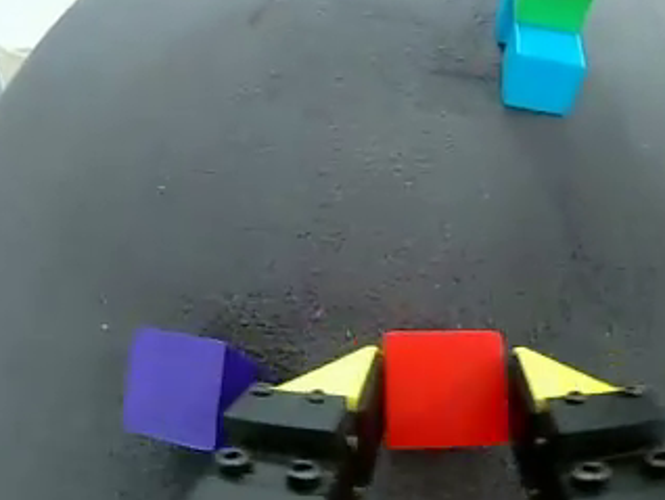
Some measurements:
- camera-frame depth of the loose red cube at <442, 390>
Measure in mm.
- The depth is 105 millimeters.
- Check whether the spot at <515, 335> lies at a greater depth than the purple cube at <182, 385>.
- yes
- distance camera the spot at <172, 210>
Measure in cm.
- The camera is 17.3 centimeters from the spot at <172, 210>.
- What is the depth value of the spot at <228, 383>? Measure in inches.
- 4.6 inches or so.
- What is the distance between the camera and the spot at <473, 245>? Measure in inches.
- The camera is 5.9 inches from the spot at <473, 245>.
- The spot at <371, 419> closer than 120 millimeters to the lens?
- yes
